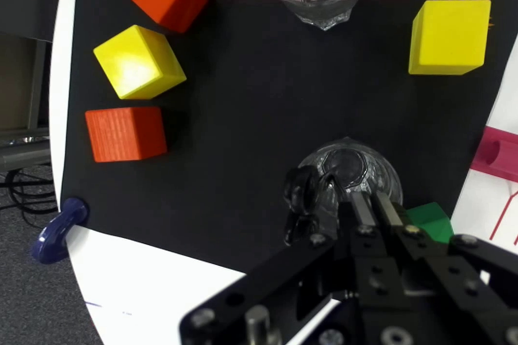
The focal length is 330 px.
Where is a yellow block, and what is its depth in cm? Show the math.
Position in the image: (137, 58)
Opposite edges: (109, 80), (170, 46)
Size in pixels = sqrt((170 - 109)**2 + (80 - 46)**2) = 70 px
Physical size ~ 6.6 cm
Distance = focal length * physical size / size in pixels = 330 * 6.6 / 70 = 31.1 cm
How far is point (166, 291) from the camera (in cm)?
41.0
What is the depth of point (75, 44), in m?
0.356
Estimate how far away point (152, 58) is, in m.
0.297
